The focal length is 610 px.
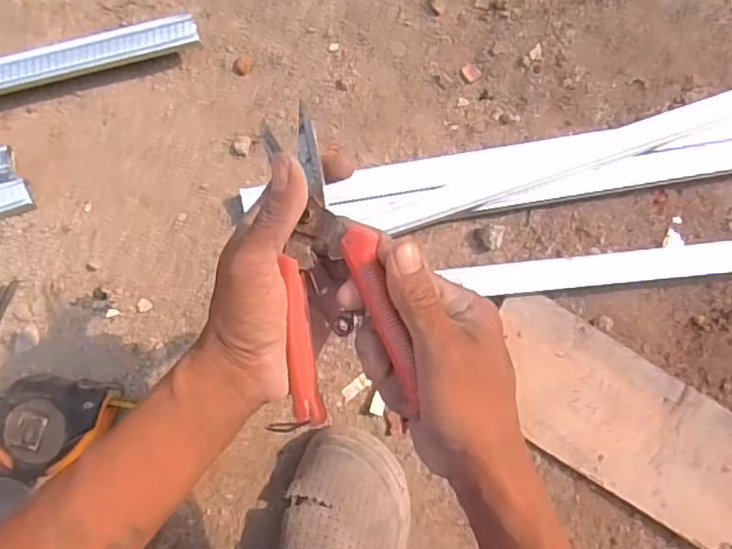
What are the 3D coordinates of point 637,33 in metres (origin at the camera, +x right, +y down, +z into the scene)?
(0.274, -0.244, 0.616)

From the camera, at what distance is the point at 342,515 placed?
49.6 cm

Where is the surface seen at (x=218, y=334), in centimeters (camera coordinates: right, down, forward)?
(-7.6, 3.0, 30.8)

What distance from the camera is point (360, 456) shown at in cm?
49.7

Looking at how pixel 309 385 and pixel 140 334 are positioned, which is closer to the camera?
pixel 309 385

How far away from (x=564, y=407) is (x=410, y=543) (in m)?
0.181

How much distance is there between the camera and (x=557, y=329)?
557 mm

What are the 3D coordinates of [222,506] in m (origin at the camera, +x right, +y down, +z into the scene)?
(-0.126, 0.200, 0.531)

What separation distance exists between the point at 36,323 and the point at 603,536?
1.770 feet

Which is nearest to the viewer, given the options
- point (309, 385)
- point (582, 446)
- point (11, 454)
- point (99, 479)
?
point (99, 479)

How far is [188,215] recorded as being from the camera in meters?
0.561

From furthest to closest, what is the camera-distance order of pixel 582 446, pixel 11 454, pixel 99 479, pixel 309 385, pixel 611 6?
pixel 611 6 → pixel 582 446 → pixel 11 454 → pixel 309 385 → pixel 99 479

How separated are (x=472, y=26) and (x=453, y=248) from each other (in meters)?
0.224

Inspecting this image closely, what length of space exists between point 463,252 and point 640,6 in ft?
1.034

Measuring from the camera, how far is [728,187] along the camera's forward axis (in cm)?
61.1

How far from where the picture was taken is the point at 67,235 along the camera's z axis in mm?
543

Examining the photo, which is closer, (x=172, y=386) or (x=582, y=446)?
(x=172, y=386)

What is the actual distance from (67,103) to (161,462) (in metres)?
0.409

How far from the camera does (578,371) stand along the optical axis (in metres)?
0.555

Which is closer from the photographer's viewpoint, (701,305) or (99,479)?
(99,479)

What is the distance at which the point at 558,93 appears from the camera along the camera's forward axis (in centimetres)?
60.4

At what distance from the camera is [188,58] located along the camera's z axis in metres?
0.573

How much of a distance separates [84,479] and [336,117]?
1.309 feet
